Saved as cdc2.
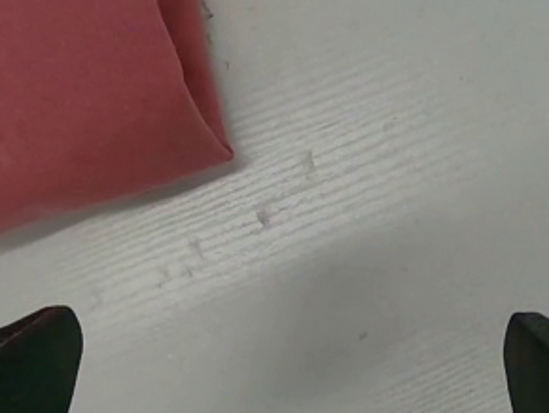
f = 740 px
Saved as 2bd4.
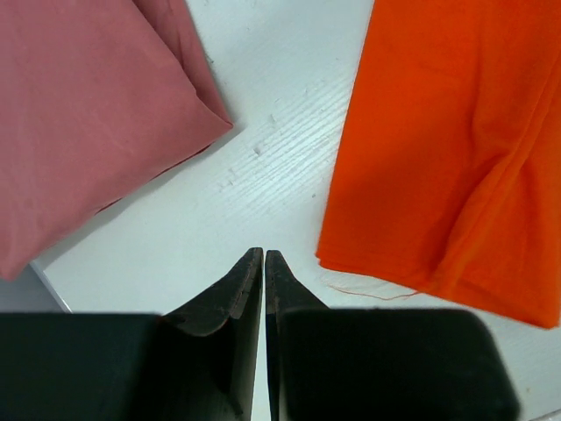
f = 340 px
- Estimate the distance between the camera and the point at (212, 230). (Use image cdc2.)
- 0.305 m.
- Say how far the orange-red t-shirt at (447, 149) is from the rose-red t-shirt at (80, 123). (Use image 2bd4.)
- 0.284 m.
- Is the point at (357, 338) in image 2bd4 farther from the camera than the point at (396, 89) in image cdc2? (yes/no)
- No.
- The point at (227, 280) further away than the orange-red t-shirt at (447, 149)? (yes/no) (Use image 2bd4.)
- No.
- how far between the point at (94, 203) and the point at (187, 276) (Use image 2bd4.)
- 0.110 m.
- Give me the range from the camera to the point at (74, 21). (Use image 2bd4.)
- 0.248 m.
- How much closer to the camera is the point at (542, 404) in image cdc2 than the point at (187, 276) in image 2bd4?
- 0.215 m.
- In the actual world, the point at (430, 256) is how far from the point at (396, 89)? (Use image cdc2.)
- 0.069 m.
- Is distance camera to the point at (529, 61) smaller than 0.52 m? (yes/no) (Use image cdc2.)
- Yes.
